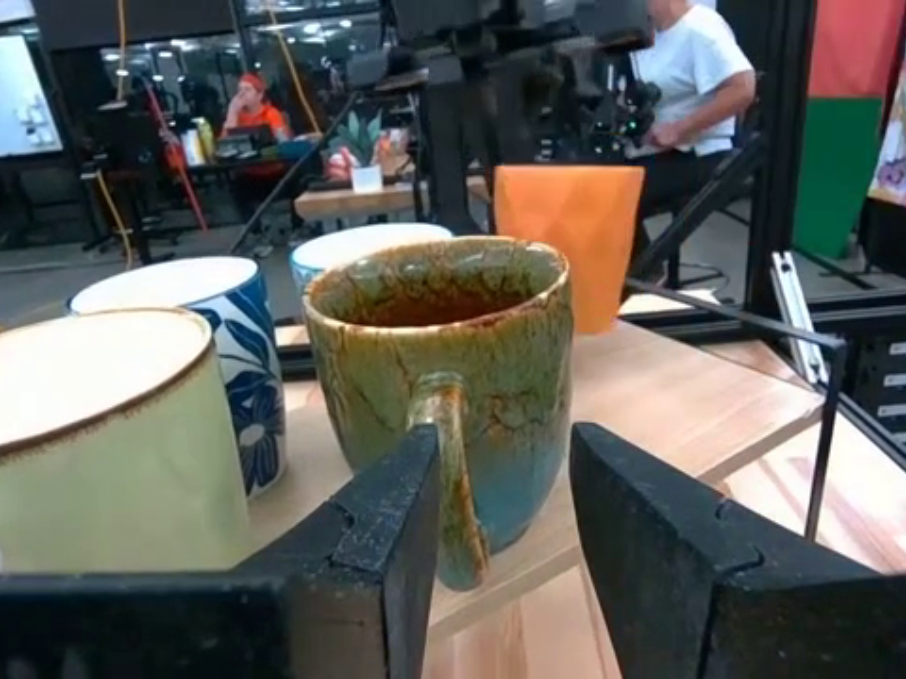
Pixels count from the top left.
Relative to the gripper, the brown mug at (442, 408) is on the left.
The fingertips would draw level with the brown mug at (442, 408) after a forward move of 6 centimeters.
